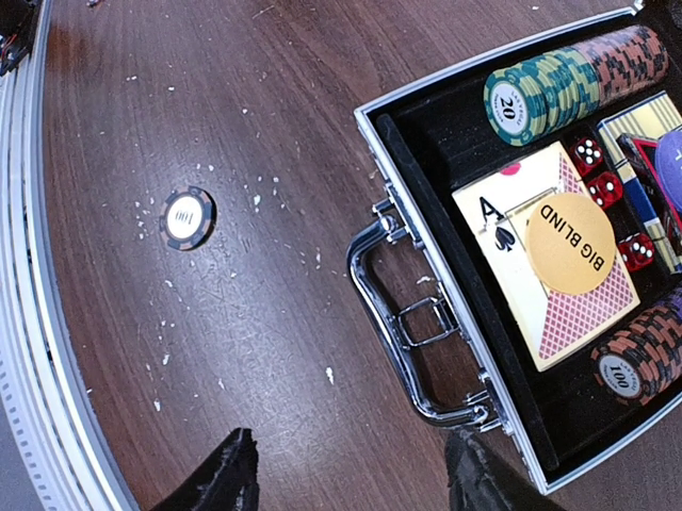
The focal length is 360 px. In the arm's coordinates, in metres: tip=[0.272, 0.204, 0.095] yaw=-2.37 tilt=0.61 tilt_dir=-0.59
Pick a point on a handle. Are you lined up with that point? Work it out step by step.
Handle: at (360, 279)
Spot straight below the gripper: (376, 389)
Error right in the picture ≈ -0.006 m
Error up in the picture ≈ 0.056 m
Picture right, in the arm's axes = (cos(yaw), sin(yaw)) = (cos(-2.37), sin(-2.37)) = (-0.717, -0.697)
Picture up, in the arm's axes = (-sin(yaw), cos(yaw)) = (0.697, -0.717)
Move = error right × picture right + error up × picture up = -0.006 × (-0.717, -0.697) + 0.056 × (0.697, -0.717) = (0.043, -0.036) m
New position = tip + move = (0.272, 0.204) + (0.043, -0.036) = (0.315, 0.168) m
Distance to move = √(0.043² + (-0.036)²) = 0.056 m
Lined up (within 0.02 m)? 0.056 ≥ 0.02, so no
